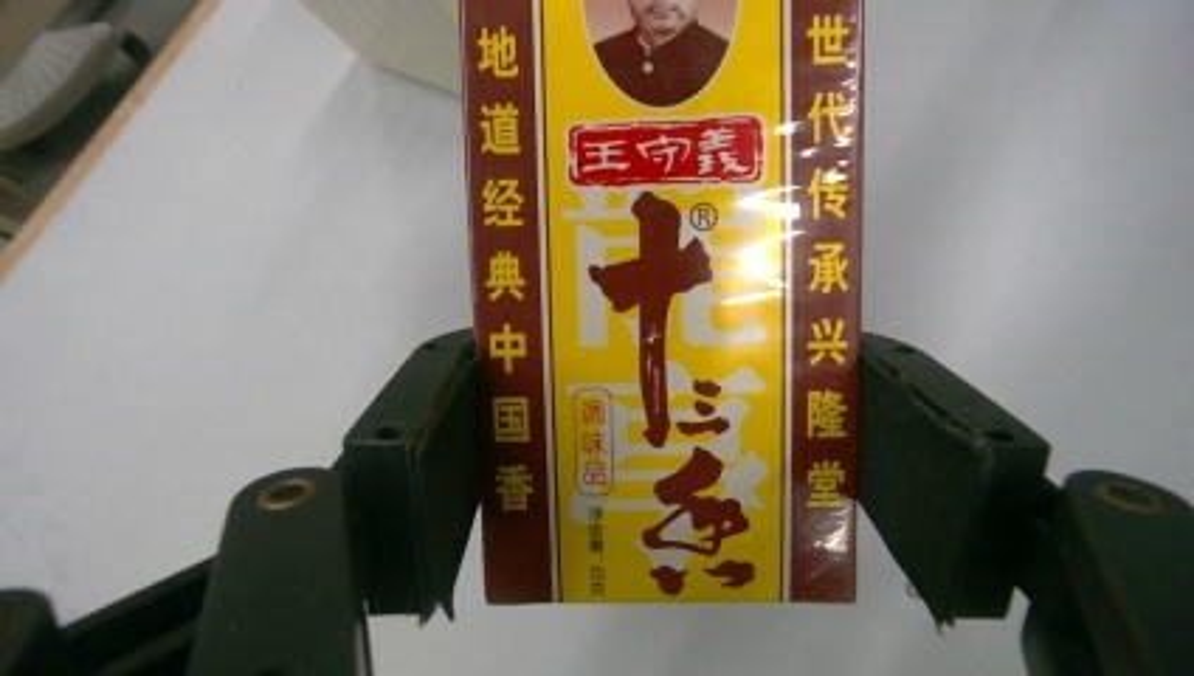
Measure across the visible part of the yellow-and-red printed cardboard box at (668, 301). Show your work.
True size ≈ 5.2 cm
Opposite edges: (474, 301), (857, 301)
Size in pixels = 857 - 474 = 383 px
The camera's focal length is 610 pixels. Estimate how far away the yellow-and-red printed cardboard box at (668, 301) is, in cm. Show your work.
Depth = focal length * true size / size in pixels = 610 * 5.2 / 383 = 8.3 cm
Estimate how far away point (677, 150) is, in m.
0.08
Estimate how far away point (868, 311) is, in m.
0.18
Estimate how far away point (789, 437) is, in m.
0.08
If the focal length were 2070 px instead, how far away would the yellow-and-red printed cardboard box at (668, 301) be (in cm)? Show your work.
Depth = focal length * true size / size in pixels = 2070 * 5.2 / 383 = 28.1 cm
